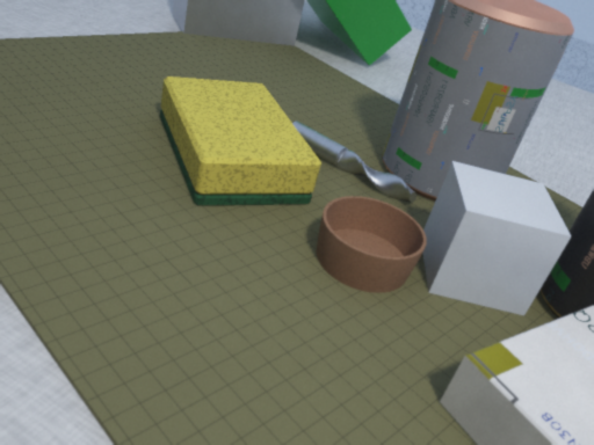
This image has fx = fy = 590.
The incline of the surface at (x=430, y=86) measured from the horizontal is 90 deg.
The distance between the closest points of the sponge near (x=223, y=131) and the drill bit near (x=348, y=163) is 0.010 metres.
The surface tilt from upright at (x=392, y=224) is 5 deg.
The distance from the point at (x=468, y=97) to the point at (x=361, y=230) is 0.090 metres.
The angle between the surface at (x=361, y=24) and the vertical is 0 deg.
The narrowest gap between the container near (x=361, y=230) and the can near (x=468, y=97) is 0.059 metres.
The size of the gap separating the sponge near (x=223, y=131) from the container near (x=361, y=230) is 0.024 metres.
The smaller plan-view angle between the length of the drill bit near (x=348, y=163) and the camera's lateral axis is 39 deg.
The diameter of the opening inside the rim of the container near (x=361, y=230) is 0.046 metres.
